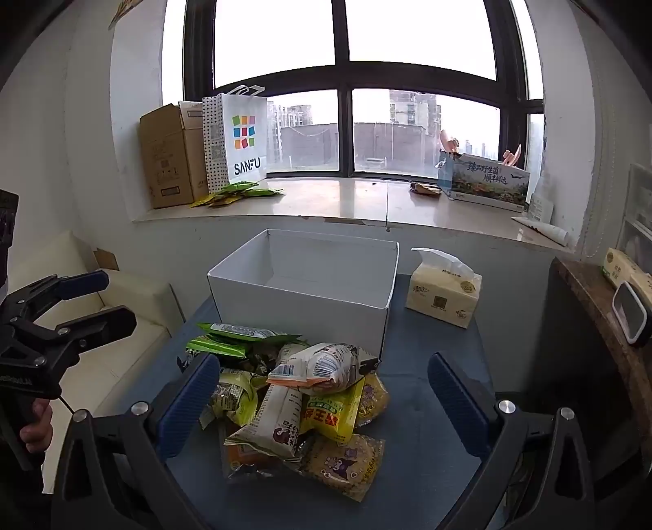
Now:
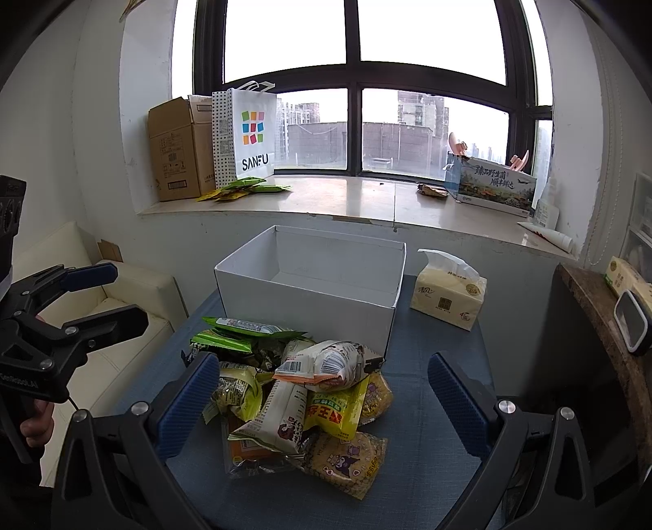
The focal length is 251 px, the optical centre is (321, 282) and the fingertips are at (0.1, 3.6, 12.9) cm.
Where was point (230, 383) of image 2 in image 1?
[225, 388]
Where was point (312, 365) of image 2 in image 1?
[305, 369]
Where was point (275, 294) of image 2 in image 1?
[268, 298]
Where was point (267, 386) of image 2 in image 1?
[262, 390]
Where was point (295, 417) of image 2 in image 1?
[290, 420]
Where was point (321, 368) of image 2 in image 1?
[313, 371]
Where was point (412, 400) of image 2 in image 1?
[409, 401]
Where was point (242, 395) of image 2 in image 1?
[237, 400]
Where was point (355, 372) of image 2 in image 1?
[350, 374]
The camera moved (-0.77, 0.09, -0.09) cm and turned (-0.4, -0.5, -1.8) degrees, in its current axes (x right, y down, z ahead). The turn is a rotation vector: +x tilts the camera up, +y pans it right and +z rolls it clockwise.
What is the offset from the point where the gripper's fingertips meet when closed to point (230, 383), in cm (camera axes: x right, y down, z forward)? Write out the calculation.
In image 1: (225, 388)
Lens distortion: too large to triangulate
Estimated depth ≈ 26.4 cm
Right of the camera ≈ -10.7 cm
Down from the camera ≈ 11.9 cm
From the fingertips = (right, down, depth) - fingertips = (-10.7, 11.9, 26.4) - (0.1, 3.6, 12.9) = (-10.8, 8.3, 13.5) cm
Between the fingers? no
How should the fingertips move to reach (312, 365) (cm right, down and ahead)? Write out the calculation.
In image 1: (305, 369)
Lens distortion: small
With the camera's turn undone = (305, 369) rotated by (0.4, 0.5, 1.8) degrees = (305, 366)
Shift in x = 305 - 312 = -7 px, too small to triangulate
Estimated depth ≈ 24.0 cm
Right of the camera ≈ -0.9 cm
Down from the camera ≈ 8.3 cm
From the fingertips = (right, down, depth) - fingertips = (-0.9, 8.3, 24.0) - (0.1, 3.6, 12.9) = (-1.0, 4.7, 11.1) cm
Between the fingers? no
